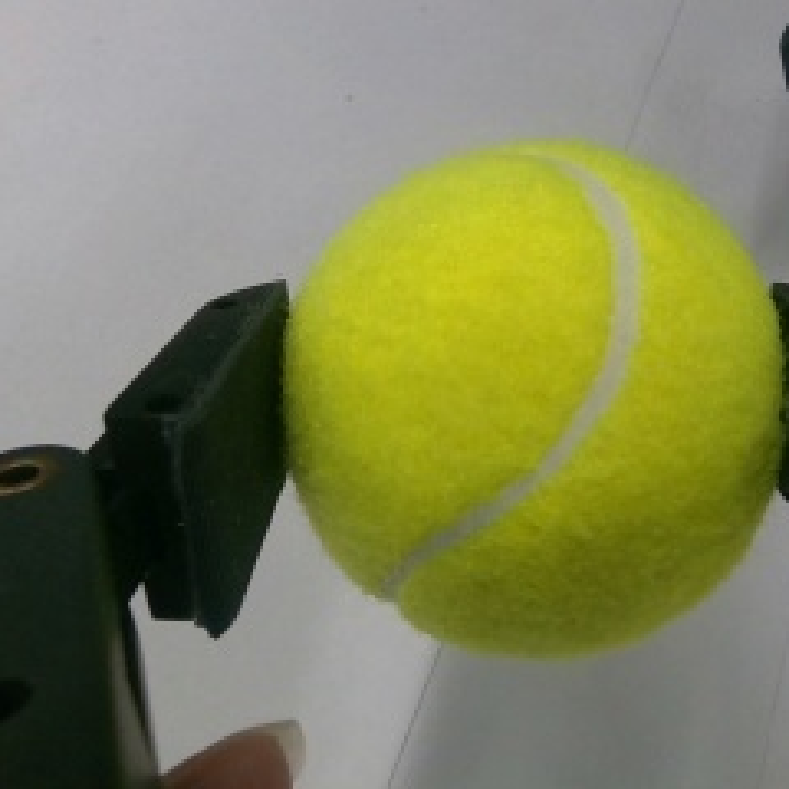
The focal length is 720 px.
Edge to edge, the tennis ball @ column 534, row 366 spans 6.5 cm.
